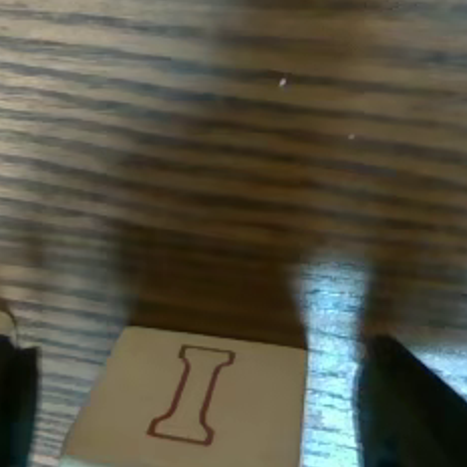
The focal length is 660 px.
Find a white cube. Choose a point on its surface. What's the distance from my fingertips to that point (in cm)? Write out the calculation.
Where the fingertips would meet: at (168, 373), depth ~ 9.5 cm
White cube: at (186, 429), depth ~ 8.7 cm
Ahead = object depth - fingertip depth = 8.7 - 9.5 = -0.8 cm
Right of the fingertips ~ 0.3 cm
Down from the fingertips ~ 0.5 cm
Total distance = sqrt(ahead**2 + right**2 + down**2) = sqrt((-0.8)**2 + 0.3**2 + 0.5**2) = 1.0 cm
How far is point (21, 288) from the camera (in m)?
0.114
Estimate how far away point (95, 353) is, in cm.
11.4
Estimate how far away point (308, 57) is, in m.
0.089
